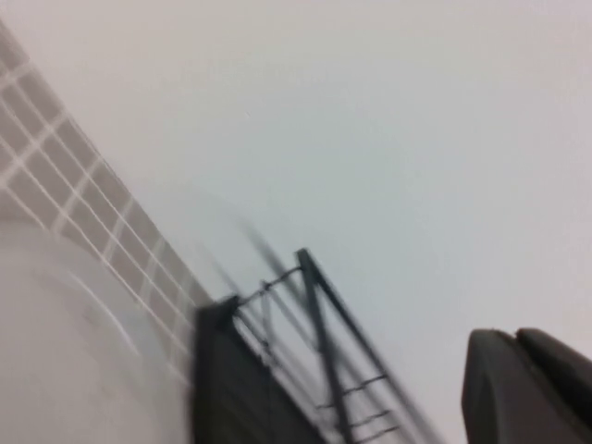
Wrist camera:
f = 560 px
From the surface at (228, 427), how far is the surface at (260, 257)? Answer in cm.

Around 19.3 cm.

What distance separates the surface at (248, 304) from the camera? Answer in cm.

Around 64.2 cm.

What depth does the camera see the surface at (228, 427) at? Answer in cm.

Around 48.4 cm.

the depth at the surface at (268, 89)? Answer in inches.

Around 21.0 in.

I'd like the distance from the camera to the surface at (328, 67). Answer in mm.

Around 523 mm.

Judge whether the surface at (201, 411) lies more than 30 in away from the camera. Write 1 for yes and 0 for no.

0

